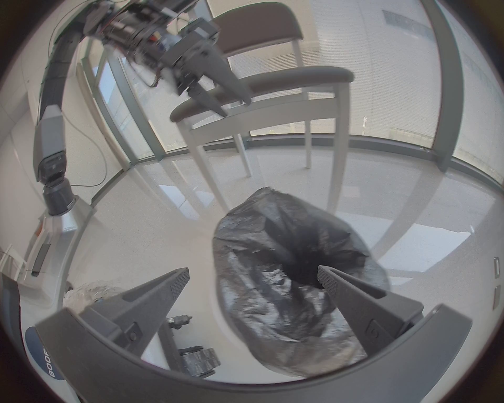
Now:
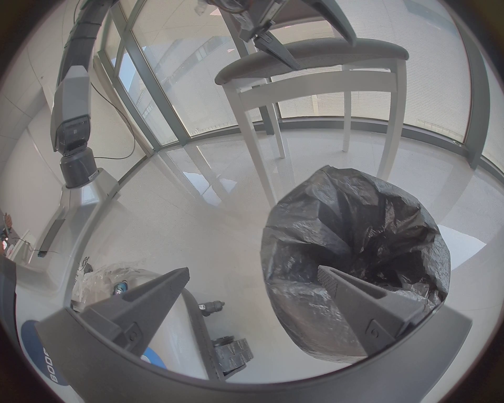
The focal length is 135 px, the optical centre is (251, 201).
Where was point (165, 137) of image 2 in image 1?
[141, 151]
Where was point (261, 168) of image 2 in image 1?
[219, 193]
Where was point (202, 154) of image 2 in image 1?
[178, 169]
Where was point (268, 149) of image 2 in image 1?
[238, 166]
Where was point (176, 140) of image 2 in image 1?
[152, 154]
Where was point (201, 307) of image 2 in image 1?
[170, 320]
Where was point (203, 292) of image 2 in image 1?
[176, 307]
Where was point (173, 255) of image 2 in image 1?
[147, 273]
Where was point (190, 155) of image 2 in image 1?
[166, 170]
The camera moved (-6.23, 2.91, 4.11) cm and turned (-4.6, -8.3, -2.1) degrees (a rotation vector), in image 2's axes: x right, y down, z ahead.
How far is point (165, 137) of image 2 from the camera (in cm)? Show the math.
Match in image 1: (141, 151)
Lens distortion: too large to triangulate
Depth by eye ≈ 207.9 cm
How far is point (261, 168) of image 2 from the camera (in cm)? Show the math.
Match in image 1: (219, 193)
Lens distortion: small
With the camera's turn undone = (219, 193) rotated by (4.6, 8.3, 2.1) degrees = (239, 182)
Disparity in x = 239 − 261 = -22 px
Pixels from centre = 239 − 251 = -12 px
Depth = (focal length × move right − pixels from centre × move ahead) ÷ disparity = (135 × (-6.23) − (-12) × 4.11) ÷ (-22) = (-841.05 − (-49.32)) ÷ (-22) = -791.73 ÷ (-22) = 36.0 cm
